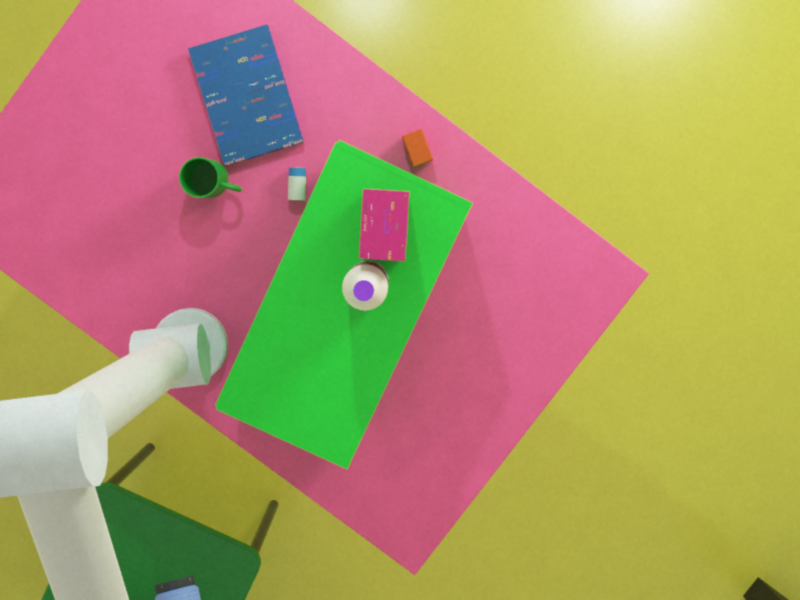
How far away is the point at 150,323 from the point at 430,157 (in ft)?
2.045

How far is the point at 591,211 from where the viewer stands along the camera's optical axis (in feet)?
9.460

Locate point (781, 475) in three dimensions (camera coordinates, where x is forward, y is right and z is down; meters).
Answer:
(2.946, 1.068, 0.491)

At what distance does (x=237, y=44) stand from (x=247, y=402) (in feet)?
2.252

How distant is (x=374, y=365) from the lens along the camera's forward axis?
171.2cm

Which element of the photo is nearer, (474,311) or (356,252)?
(356,252)

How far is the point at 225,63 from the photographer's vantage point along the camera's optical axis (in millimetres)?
1957

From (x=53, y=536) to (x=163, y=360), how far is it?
47.1 cm

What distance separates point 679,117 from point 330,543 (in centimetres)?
152.3

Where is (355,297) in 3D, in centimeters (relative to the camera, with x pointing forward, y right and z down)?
(153.4, -6.5, -0.4)

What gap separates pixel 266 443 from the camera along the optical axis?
6.704 feet

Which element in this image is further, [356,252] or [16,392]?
[16,392]

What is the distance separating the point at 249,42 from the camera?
1954 mm

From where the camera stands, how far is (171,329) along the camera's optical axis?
182.2 cm

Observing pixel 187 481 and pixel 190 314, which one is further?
pixel 187 481

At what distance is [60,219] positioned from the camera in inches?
79.00

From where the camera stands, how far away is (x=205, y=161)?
199.2cm

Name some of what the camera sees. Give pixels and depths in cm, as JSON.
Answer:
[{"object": "box", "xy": [384, 224], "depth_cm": 152.7}, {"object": "mug", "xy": [205, 178], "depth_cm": 199.6}]
